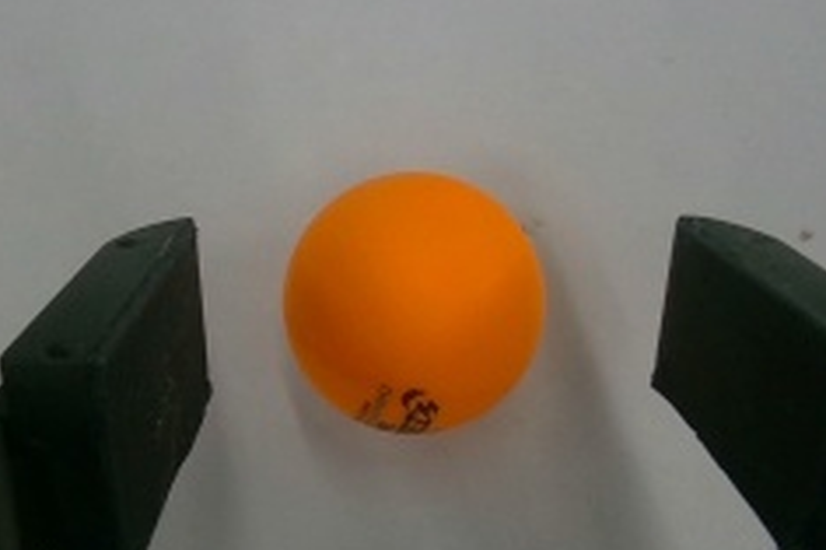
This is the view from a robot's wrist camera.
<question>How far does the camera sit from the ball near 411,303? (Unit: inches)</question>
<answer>4.1</answer>
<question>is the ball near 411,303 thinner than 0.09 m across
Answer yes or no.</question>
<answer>Yes.</answer>
